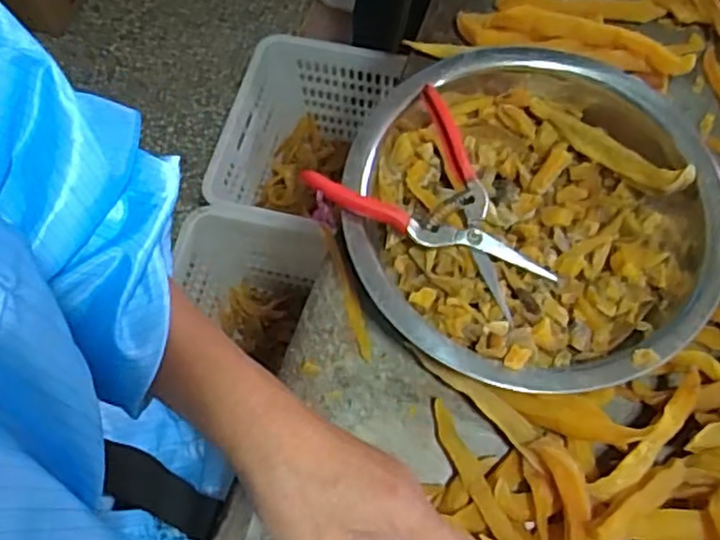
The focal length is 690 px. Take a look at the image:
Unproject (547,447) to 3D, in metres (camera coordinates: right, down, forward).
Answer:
(0.125, 0.118, 0.457)

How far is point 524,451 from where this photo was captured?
0.47 metres

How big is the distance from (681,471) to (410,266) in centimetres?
23.0

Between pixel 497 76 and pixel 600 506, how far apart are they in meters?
0.35

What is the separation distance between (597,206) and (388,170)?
168 mm

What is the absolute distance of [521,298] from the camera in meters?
0.49

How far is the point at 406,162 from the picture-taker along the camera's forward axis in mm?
544

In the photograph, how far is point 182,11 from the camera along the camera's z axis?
167.8 cm

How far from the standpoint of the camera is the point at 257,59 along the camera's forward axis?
119.7 cm

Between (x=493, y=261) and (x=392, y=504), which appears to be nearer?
(x=392, y=504)

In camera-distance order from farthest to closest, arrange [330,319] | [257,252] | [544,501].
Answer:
[257,252], [330,319], [544,501]

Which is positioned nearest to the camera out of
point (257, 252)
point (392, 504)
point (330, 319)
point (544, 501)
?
point (392, 504)

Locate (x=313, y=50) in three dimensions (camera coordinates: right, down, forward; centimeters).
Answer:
(-8.4, -39.2, 123.5)

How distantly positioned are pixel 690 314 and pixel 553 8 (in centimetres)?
30.6

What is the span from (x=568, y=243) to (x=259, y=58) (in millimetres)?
841

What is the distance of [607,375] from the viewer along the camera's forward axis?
1.487 feet

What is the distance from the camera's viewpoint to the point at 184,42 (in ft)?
5.41

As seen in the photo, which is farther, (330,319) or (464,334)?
(330,319)

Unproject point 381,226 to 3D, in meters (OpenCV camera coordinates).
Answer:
(0.017, -0.033, 0.532)

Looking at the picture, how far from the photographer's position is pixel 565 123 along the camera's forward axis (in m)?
0.56

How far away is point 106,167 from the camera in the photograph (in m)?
0.30

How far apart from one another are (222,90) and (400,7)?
605 millimetres
